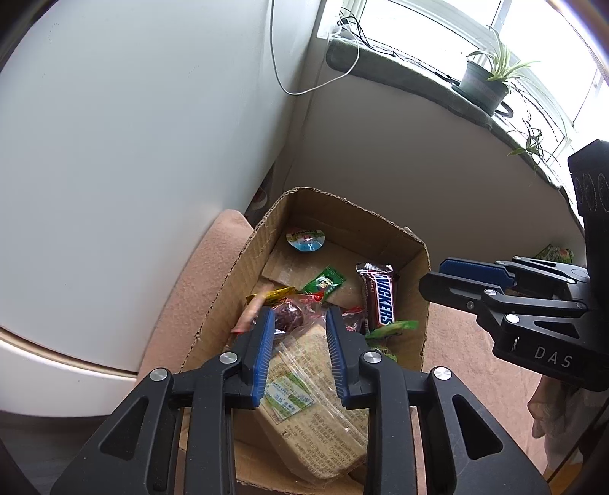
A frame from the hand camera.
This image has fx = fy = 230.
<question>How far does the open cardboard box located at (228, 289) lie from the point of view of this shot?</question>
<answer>17.6 cm.</answer>
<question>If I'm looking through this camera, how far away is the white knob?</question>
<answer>Not in frame.</answer>
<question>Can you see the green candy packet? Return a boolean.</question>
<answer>True</answer>
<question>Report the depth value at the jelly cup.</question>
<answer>24.6 cm.</answer>
